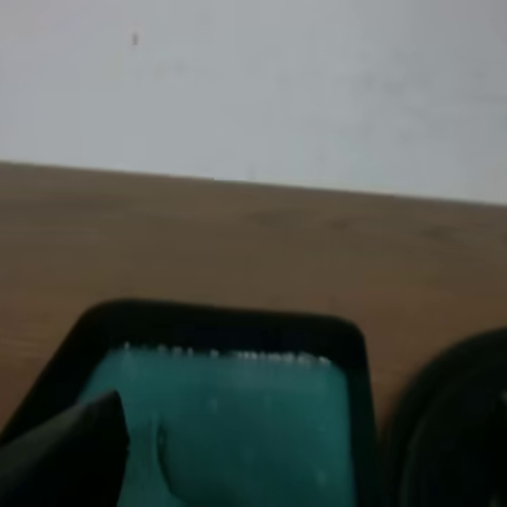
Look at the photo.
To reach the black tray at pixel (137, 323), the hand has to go left.
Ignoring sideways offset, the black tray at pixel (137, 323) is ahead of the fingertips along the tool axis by 189 millimeters.
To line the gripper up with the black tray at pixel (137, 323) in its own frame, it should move 116 millimeters to the left and 108 millimeters down.
